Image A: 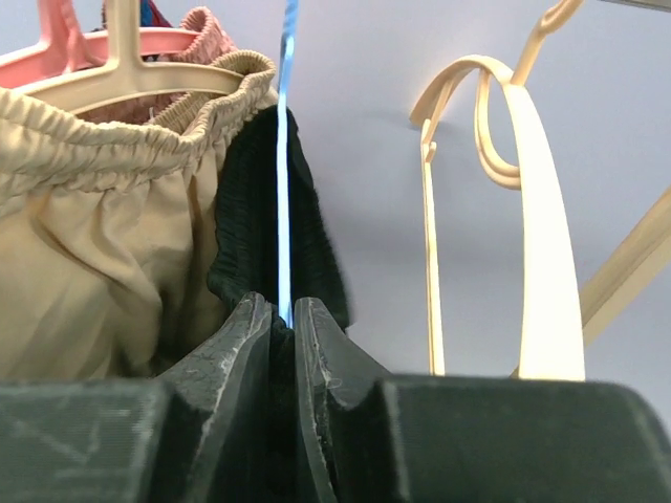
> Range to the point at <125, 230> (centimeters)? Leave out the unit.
22.8
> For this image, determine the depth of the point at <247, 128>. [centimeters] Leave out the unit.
29.1
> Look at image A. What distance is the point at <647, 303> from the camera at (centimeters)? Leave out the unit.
49.0
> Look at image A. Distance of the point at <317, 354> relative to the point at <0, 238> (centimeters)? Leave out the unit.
15.6
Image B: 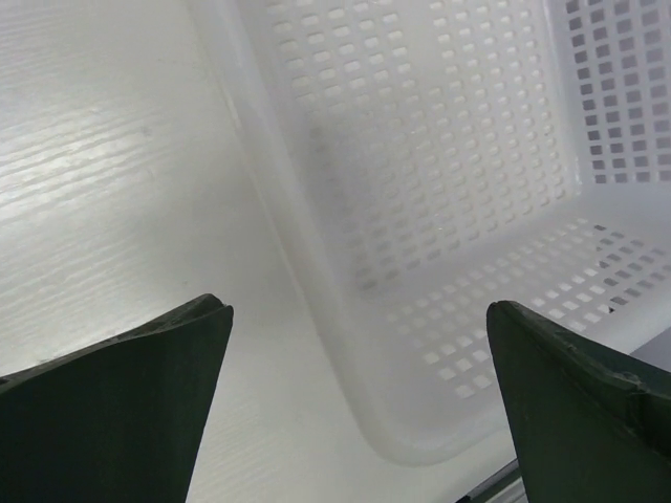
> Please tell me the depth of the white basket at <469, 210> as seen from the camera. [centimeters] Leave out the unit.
30.7
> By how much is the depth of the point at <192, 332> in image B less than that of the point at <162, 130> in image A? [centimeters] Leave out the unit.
8.3
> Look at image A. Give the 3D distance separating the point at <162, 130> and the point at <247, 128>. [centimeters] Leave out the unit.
9.4
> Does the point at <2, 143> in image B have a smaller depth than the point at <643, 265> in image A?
Yes
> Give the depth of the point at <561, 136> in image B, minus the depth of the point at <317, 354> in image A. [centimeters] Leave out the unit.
23.2
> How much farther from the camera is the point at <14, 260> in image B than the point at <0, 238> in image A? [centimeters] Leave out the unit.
5.5
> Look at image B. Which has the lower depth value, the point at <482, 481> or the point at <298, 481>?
point at <298, 481>
